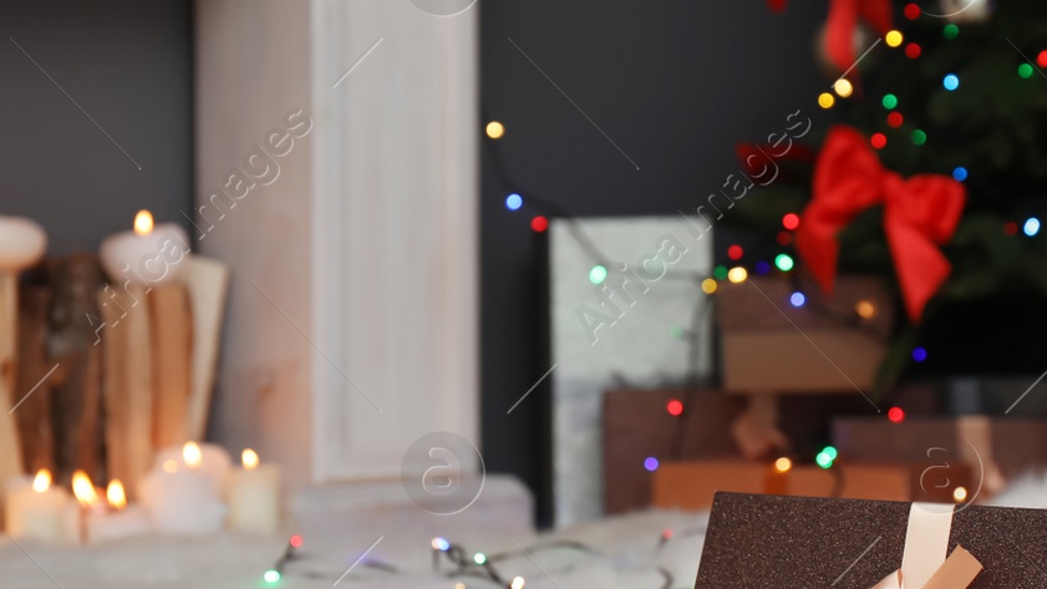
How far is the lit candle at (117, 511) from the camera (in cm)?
278.3
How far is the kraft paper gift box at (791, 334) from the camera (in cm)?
284.2
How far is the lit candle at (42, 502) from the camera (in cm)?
271.1
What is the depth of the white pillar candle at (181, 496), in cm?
281.2
